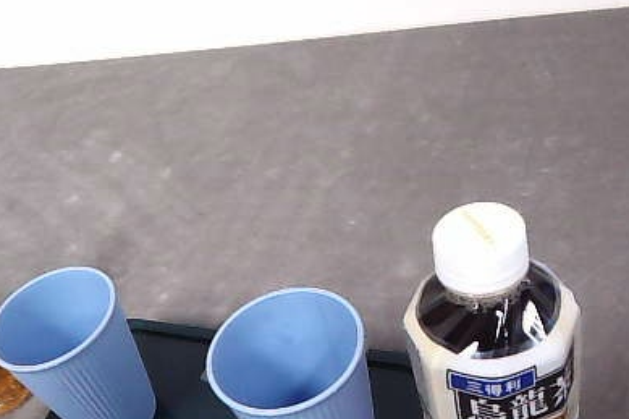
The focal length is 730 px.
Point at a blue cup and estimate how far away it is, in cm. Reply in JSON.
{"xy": [60, 335], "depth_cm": 48.1}
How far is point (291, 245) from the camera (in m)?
0.580
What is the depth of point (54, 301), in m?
0.471
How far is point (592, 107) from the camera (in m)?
0.581
